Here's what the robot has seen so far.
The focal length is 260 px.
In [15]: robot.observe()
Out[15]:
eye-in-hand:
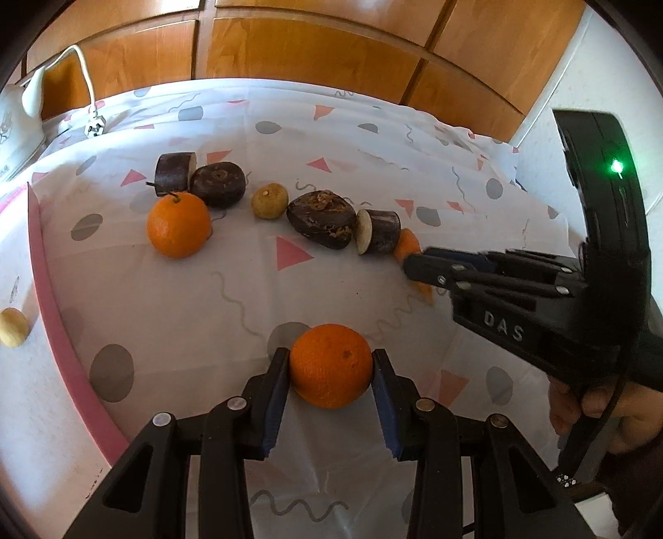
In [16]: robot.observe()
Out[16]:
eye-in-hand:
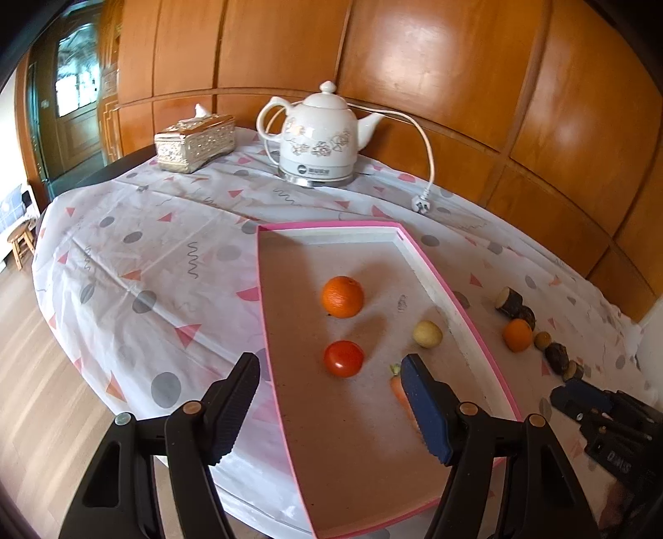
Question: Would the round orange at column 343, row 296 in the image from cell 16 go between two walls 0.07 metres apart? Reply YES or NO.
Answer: YES.

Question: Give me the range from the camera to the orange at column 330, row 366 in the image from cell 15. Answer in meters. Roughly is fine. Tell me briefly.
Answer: 0.10 metres, roughly.

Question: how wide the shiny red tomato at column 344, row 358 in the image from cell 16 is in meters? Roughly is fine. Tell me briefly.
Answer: roughly 0.03 metres

